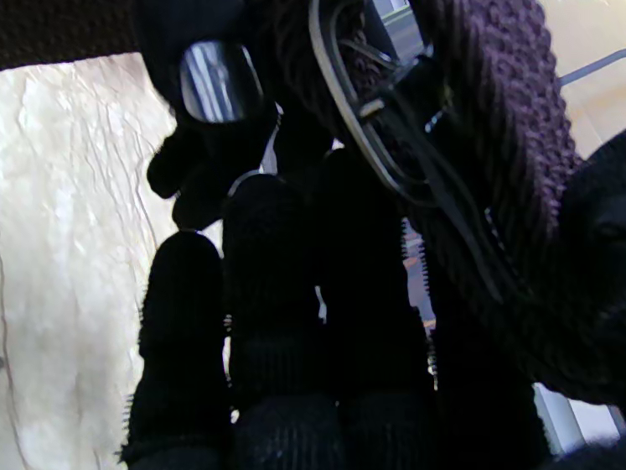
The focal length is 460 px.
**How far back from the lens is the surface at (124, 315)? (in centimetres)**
31.7 cm or so.

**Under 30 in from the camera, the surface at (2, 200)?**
yep

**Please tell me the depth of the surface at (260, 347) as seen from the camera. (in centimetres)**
Depth: 9.7 cm.

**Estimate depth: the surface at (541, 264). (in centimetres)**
Estimated at 7.6 cm.

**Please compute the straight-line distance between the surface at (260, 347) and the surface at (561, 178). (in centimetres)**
Around 6.8 cm, point to point.

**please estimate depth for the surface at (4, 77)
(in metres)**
The depth is 0.306 m.

